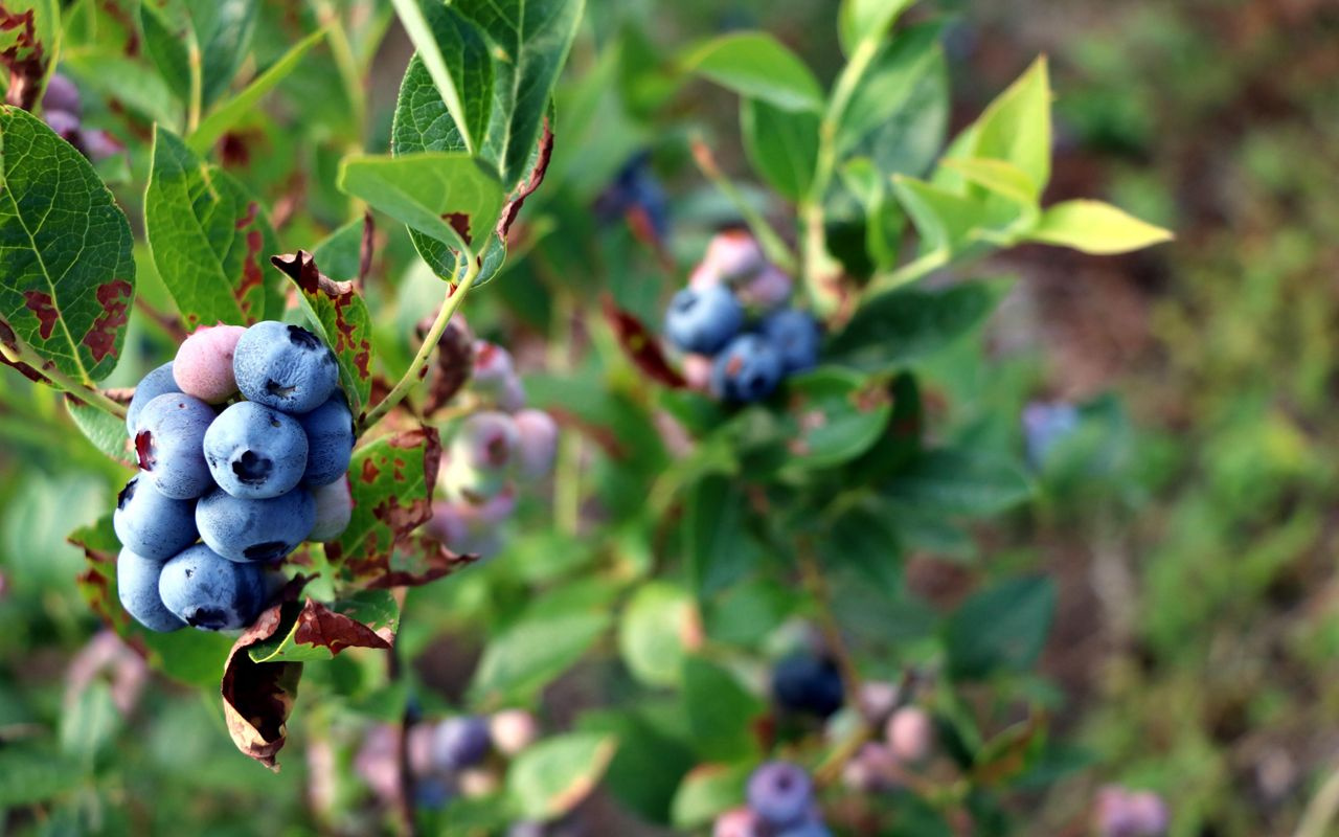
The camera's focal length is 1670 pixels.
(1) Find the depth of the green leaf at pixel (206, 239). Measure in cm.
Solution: 21.8 centimeters, roughly.
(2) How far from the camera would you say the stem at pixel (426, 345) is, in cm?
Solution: Roughly 19.4 centimeters.
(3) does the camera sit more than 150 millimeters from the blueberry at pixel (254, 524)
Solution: Yes.
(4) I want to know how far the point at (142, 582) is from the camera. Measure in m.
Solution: Estimated at 0.202 meters.
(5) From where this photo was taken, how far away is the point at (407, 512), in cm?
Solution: Looks like 21.4 centimeters.
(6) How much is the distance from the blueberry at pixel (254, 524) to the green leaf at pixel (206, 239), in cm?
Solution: 4.6 centimeters or so.
